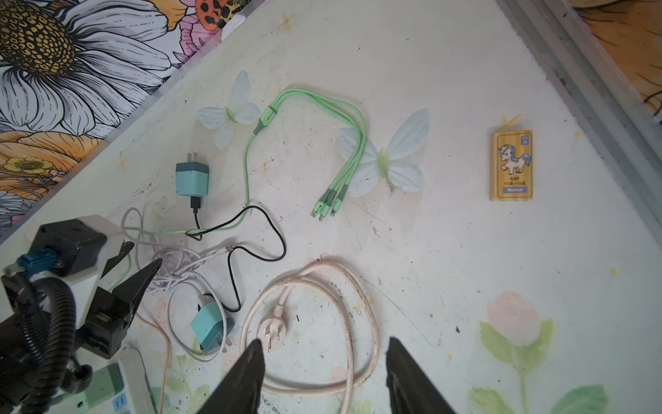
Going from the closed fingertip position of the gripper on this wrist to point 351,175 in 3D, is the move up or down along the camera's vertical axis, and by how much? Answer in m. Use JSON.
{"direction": "up", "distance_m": 0.098}

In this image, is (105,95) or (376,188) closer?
(376,188)

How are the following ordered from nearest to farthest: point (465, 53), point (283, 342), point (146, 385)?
point (465, 53), point (283, 342), point (146, 385)

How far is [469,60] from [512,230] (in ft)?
0.559

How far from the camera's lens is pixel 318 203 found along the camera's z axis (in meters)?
0.286

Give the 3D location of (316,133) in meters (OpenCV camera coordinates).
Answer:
(-0.011, -0.103, 0.300)

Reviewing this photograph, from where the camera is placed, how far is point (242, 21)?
0.354m

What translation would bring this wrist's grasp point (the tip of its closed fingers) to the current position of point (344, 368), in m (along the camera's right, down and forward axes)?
(0.025, 0.112, 0.176)

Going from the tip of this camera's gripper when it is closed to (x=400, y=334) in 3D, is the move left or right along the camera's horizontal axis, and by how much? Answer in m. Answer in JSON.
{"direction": "right", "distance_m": 0.083}

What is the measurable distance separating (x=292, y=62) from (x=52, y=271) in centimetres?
32.4

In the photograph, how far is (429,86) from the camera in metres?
0.257

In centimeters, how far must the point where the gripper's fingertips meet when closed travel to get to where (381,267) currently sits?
18.0

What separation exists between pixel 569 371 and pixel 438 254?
13.7cm

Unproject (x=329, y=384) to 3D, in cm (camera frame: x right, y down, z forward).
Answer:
(0.6, 18.3, 27.5)

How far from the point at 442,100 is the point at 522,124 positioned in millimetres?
77

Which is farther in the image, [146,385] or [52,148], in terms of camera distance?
[52,148]

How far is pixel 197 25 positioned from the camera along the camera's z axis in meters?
0.376

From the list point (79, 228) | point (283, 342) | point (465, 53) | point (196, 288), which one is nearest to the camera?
point (79, 228)

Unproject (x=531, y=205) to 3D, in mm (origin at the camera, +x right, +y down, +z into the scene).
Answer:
(196, -12, 219)

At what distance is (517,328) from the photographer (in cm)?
21.7

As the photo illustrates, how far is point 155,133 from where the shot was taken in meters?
0.406

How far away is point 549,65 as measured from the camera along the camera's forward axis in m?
0.224

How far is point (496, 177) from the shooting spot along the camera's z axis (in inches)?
8.60

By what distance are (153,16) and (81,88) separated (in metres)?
0.176

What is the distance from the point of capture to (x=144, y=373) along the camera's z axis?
375mm

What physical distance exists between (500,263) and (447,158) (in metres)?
0.110

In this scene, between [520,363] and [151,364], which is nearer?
[520,363]
